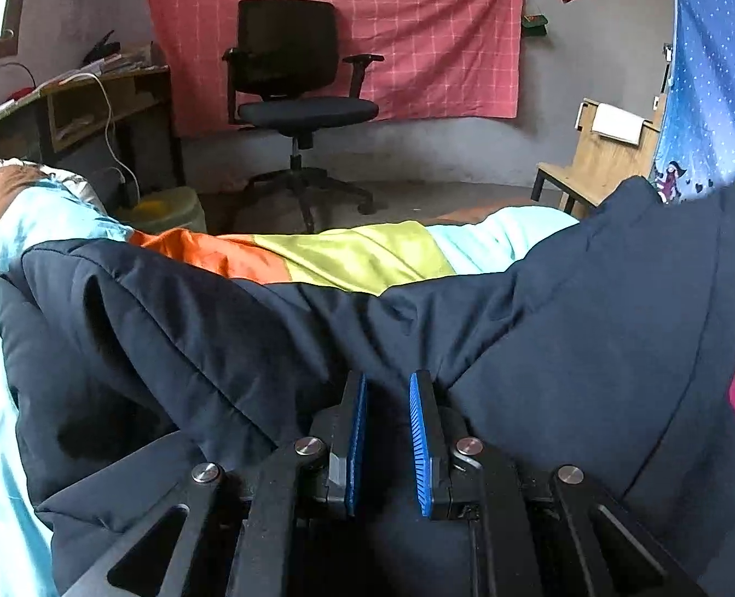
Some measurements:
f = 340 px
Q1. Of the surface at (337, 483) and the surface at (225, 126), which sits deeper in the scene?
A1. The surface at (225, 126).

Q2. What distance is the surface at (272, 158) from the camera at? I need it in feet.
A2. ~5.0 feet.

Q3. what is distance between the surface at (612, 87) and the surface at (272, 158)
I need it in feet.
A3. ~7.3 feet.

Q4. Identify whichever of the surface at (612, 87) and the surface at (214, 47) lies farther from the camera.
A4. The surface at (612, 87).

